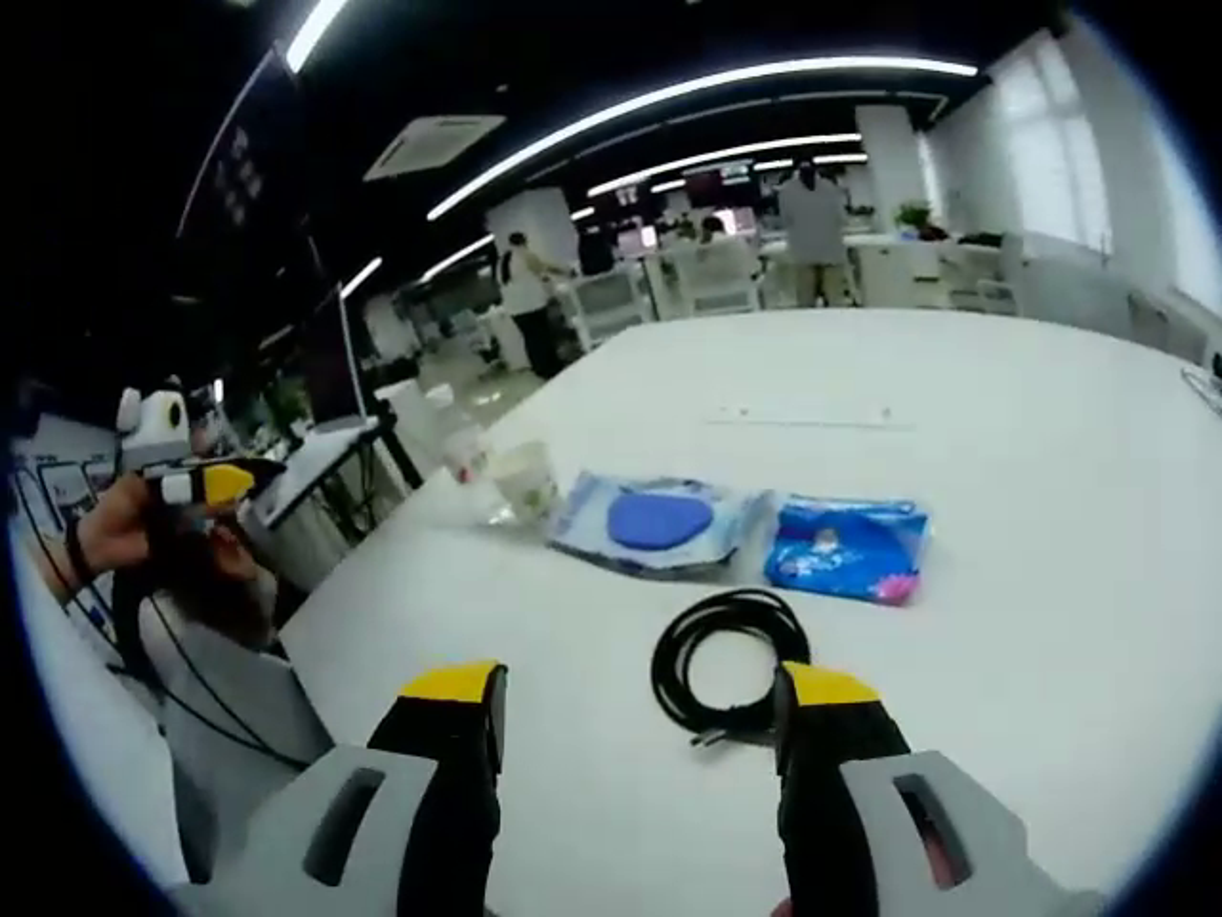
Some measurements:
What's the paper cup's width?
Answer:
Approximately 0.060 meters.
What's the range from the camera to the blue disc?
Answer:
Approximately 0.399 meters.
